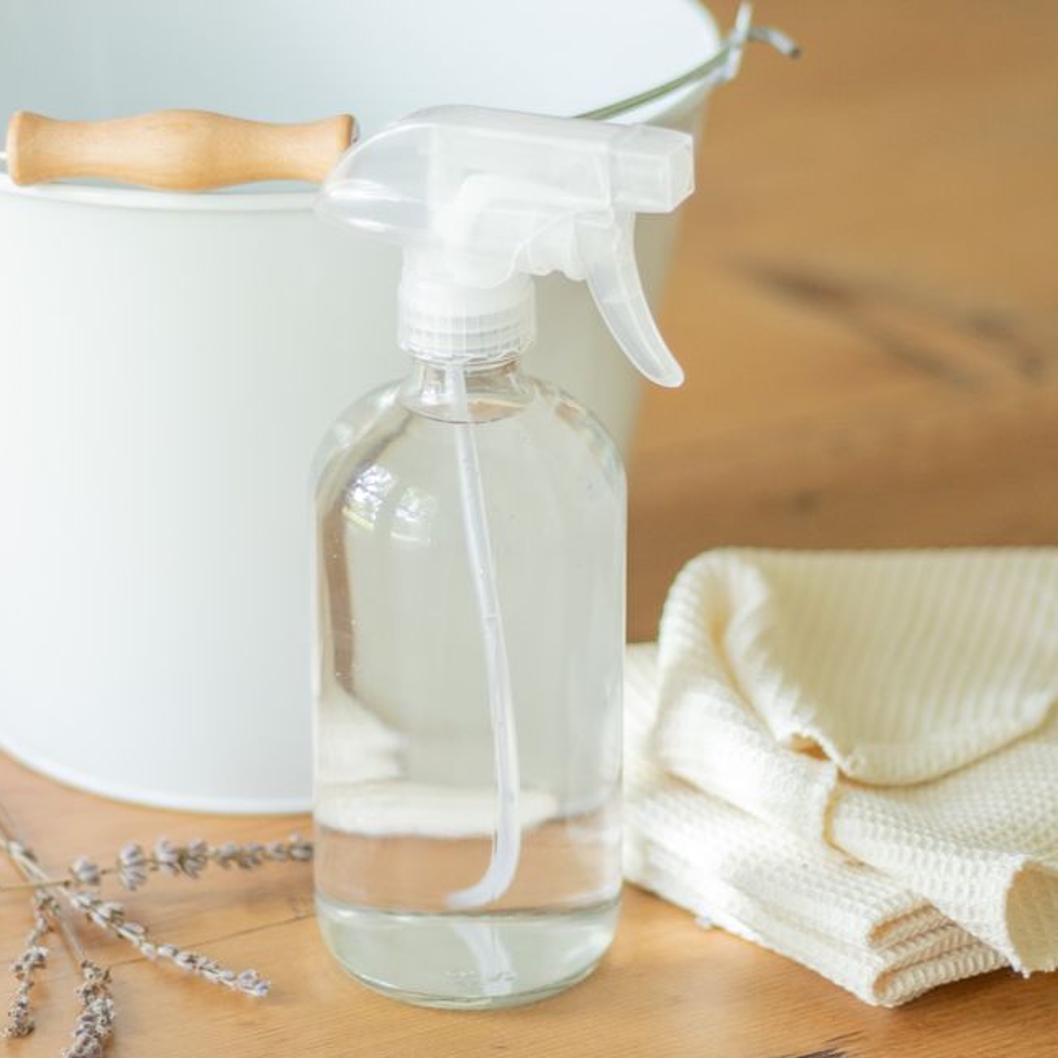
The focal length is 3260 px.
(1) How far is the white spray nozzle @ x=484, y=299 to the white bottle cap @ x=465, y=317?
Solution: Looks like 0.6 cm.
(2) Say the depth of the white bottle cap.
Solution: The depth is 76.4 cm.
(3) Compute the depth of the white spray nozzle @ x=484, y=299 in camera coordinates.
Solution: Estimated at 76.3 cm.
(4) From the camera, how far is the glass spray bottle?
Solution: Its depth is about 79.7 cm.
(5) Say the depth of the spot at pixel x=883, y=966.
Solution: That's 81.1 cm.
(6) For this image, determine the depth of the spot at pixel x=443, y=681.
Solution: Looks like 82.3 cm.
